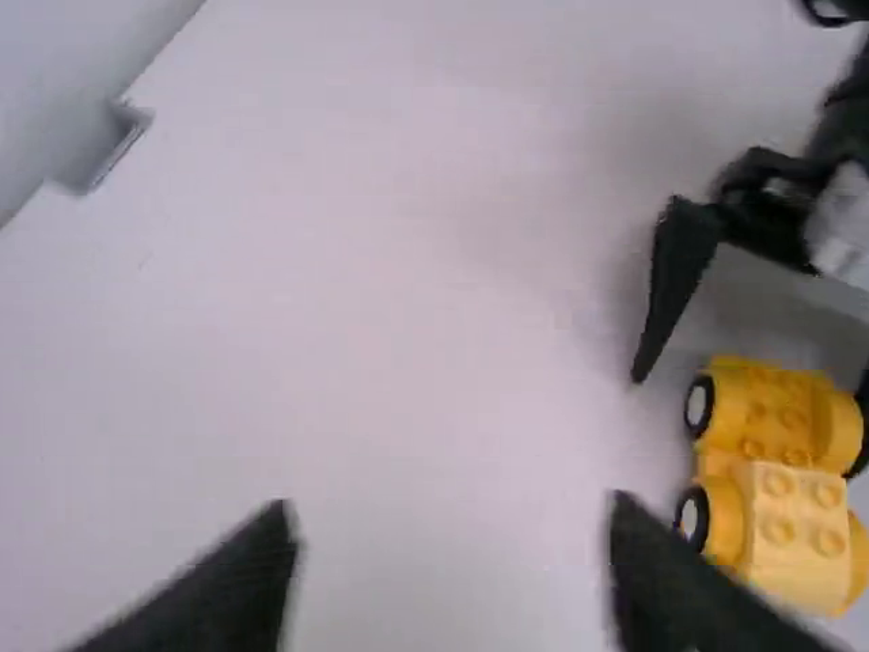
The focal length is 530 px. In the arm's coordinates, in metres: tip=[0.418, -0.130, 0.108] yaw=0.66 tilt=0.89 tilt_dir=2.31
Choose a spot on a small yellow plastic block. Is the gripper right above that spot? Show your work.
Small yellow plastic block: at (794, 557)
Where the gripper would land: (480, 551)
Offset right in the image ≈ 0.112 m
Offset up in the image ≈ -0.004 m
Image right, in the arm's axes = (cos(yaw), sin(yaw)) = (cos(0.66), sin(0.66)) = (0.790, 0.613)
Image up, in the arm's axes = (-sin(yaw), cos(yaw)) = (-0.613, 0.790)
Move = offset right × image right + offset up × image up = 0.112 × (0.790, 0.613) + (-0.004) × (-0.613, 0.790) = (0.091, 0.065) m
Target = tip + move = (0.418, -0.130) + (0.091, 0.065) = (0.509, -0.065) m
Distance to move = √(0.091² + 0.065²) = 0.112 m
Lined up (within 0.02 m)? 0.112 ≥ 0.02, so no
